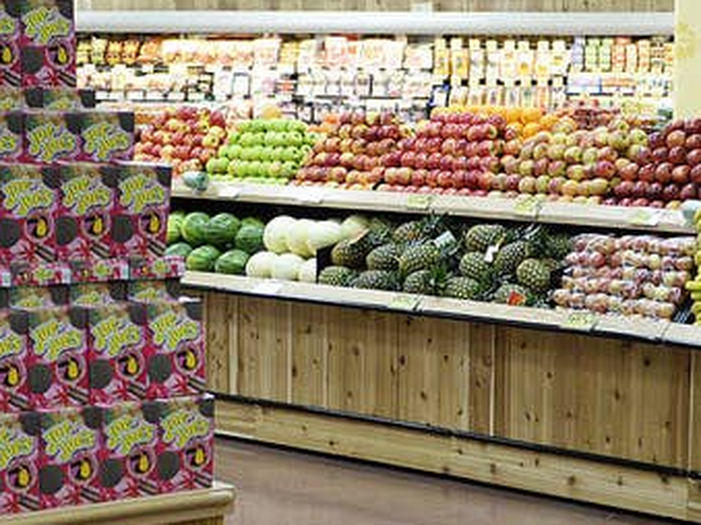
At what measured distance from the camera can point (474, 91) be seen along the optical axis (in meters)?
13.6

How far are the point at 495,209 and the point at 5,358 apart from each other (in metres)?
3.60

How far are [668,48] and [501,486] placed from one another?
22.0ft

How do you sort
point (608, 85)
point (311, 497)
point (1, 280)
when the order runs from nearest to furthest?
point (1, 280), point (311, 497), point (608, 85)

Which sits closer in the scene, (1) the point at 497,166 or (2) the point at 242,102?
(1) the point at 497,166

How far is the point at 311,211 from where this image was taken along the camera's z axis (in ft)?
28.1

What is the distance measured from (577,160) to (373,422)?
4.72 feet

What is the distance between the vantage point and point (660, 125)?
779 centimetres

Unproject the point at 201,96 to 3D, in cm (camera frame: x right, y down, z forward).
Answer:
(-124, -139, 1466)

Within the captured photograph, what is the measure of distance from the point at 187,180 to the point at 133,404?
4349mm

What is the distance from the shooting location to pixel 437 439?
725 cm

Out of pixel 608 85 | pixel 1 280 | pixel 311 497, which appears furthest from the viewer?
pixel 608 85

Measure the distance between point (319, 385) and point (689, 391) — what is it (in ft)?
6.18

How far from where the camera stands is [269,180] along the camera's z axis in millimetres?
8458

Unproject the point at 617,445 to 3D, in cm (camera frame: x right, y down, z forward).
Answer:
(102, 70, 663)

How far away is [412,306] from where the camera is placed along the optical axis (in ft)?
23.6

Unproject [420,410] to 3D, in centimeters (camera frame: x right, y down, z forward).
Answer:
(29, 62, 729)

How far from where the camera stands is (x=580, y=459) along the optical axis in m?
6.77

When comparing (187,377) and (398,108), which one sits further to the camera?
(398,108)

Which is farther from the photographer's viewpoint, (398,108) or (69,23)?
(398,108)

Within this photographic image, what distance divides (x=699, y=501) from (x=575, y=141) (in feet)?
6.33

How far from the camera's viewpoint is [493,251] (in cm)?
737

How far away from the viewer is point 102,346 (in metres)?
4.31
